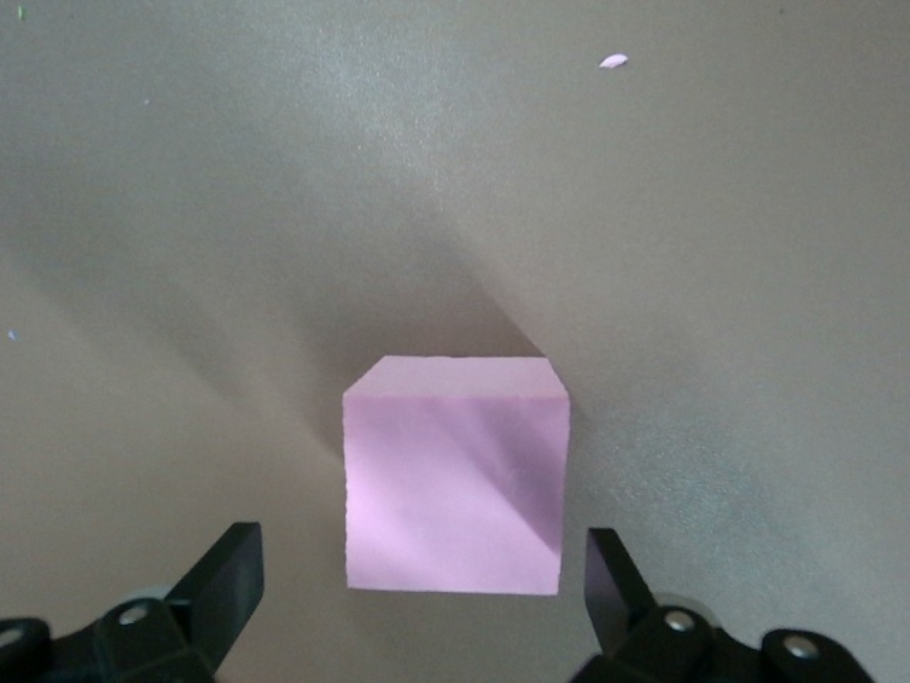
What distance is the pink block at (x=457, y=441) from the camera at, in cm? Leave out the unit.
15.2

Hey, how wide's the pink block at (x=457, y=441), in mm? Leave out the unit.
60

